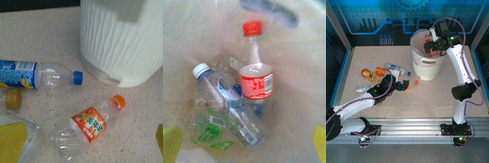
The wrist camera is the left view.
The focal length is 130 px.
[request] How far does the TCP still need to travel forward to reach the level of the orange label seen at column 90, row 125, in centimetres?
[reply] Roughly 9.1 centimetres.
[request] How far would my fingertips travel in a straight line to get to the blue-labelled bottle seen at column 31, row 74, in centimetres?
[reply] Around 20.2 centimetres, I'd say.
